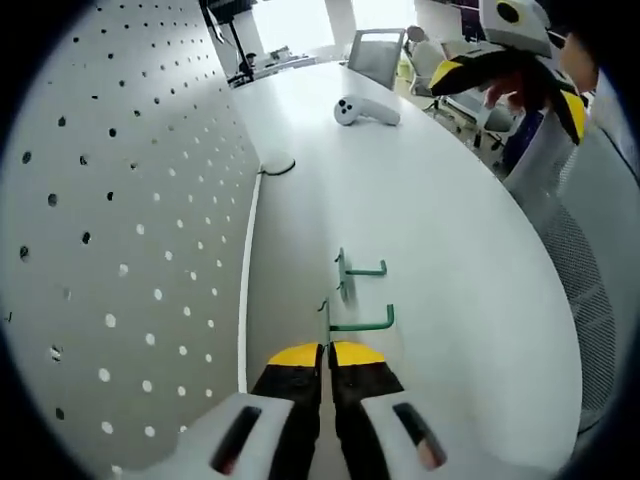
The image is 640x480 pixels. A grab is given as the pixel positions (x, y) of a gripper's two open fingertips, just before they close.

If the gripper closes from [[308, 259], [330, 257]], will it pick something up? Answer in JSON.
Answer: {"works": false, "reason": "misses"}

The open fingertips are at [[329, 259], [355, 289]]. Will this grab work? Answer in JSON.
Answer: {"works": false, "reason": "slips"}

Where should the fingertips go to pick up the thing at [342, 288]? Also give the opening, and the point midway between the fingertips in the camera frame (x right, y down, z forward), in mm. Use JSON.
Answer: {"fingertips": [[322, 276], [363, 267]], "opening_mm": 38, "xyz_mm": [18, 25, 189]}

